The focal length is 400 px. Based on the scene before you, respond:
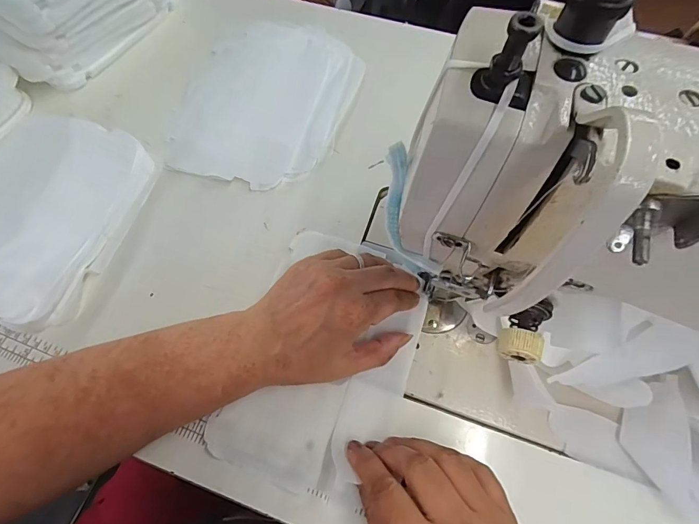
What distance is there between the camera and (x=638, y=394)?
1.002ft

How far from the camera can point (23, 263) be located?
11.80 inches

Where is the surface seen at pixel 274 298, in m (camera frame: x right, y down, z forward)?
(-0.055, 0.027, 0.287)

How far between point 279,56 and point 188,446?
1.293 feet

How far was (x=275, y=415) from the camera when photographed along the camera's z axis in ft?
0.96

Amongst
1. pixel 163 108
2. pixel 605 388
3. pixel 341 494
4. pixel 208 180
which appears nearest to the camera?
pixel 341 494

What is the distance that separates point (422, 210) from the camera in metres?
0.18

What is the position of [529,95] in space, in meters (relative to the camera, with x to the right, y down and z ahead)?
(0.061, -0.057, 0.142)

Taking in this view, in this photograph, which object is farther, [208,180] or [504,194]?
[208,180]

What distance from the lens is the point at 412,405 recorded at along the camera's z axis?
30.5cm

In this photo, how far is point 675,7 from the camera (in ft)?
3.93

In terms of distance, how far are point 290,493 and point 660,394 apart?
0.909 feet

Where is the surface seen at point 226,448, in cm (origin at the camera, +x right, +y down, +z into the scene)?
(-8.8, 13.3, 27.9)

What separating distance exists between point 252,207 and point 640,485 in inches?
14.28

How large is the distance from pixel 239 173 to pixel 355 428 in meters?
0.25

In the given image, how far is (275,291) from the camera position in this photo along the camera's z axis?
0.29m

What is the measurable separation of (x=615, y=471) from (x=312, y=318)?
237mm

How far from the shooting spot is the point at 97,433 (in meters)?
0.23

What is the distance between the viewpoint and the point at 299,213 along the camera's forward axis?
37.2 centimetres

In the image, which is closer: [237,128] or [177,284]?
[177,284]

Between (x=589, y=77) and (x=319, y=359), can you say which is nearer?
(x=589, y=77)

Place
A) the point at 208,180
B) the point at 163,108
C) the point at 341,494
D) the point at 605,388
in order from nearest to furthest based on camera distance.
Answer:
the point at 341,494 < the point at 605,388 < the point at 208,180 < the point at 163,108

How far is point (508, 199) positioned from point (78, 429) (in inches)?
10.39
